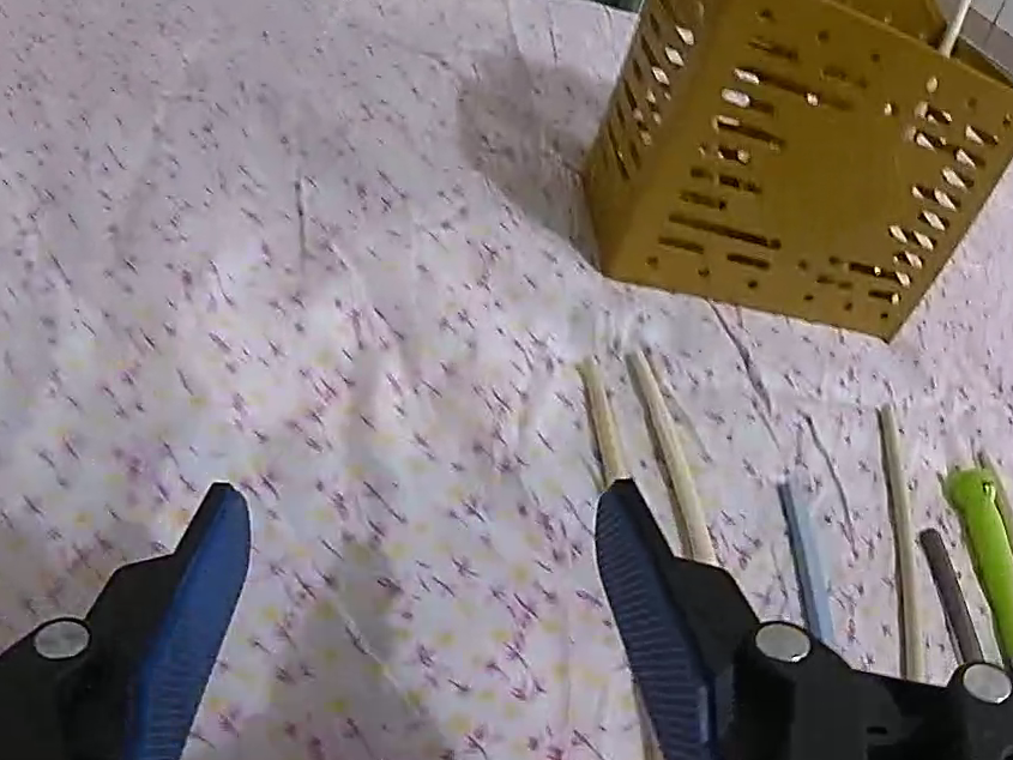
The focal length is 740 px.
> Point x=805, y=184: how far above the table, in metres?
0.059 m
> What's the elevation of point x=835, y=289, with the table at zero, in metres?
0.017 m
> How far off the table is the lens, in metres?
0.171 m
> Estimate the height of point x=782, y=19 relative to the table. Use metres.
0.115 m
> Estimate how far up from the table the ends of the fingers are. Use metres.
0.055 m
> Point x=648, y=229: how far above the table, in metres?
0.022 m
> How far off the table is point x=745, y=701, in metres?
0.100 m
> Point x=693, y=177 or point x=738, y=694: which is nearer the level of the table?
point x=693, y=177
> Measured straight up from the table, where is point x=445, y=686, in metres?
0.000 m
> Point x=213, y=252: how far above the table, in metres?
0.000 m
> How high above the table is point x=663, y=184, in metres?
0.042 m
